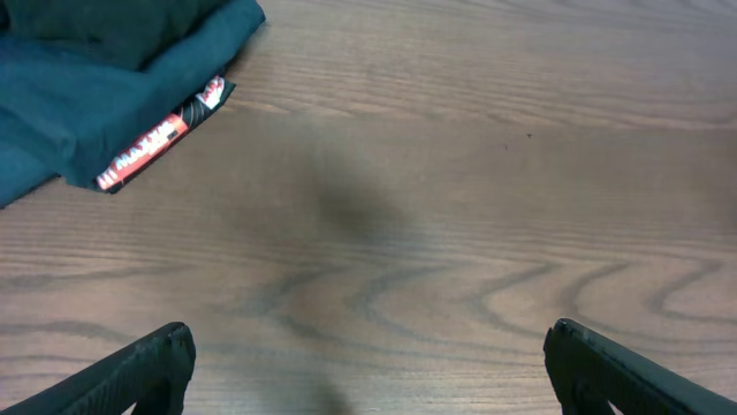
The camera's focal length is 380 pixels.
Q1. My fingers vs the navy garment seen at x=81, y=105: how far apart, left to right (centimetres)? Number only. Use signs: + is right.
A1. -23

Q2. Fingertips to the black fabric seen at x=121, y=30: how far (centimetres)? Number only.
A2. 35

Q3. What's the approach distance from the fingertips to the navy garment seen at x=81, y=105 (centimetres)? Number only.
A3. 23

